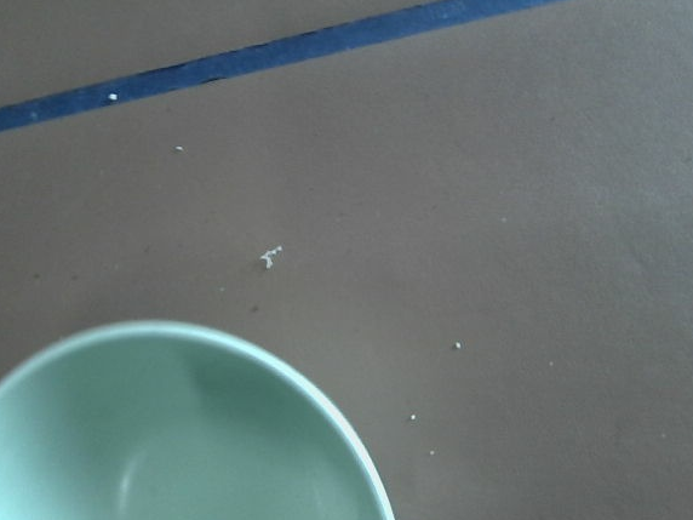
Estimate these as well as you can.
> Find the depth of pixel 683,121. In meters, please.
0.185
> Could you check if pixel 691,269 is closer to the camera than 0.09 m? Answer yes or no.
No.
